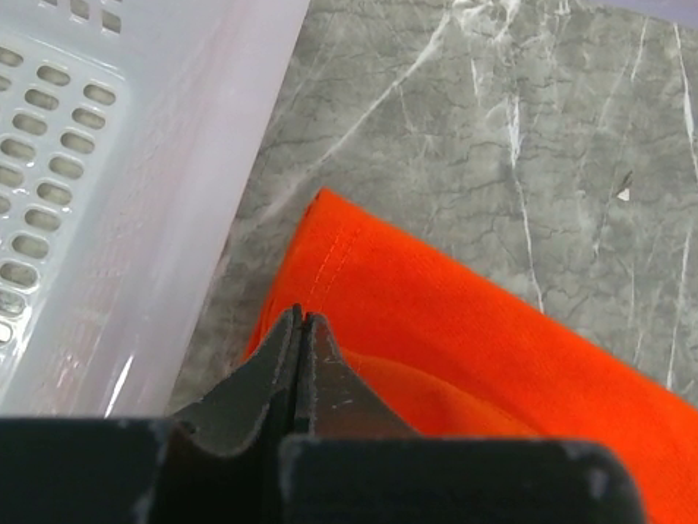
From the camera, how far is point [597, 100]?
A) 135 millimetres B) 266 millimetres
Answer:
B
Range to point [315, 401]?
A) 60 millimetres B) 87 millimetres
Answer:
B
What depth does the camera see point [176, 43] at?
A) 384 millimetres B) 174 millimetres
Answer:
B
depth of point [549, 281] relative to point [269, 344], how much more
A) 127 millimetres B) 73 millimetres
Answer:
A
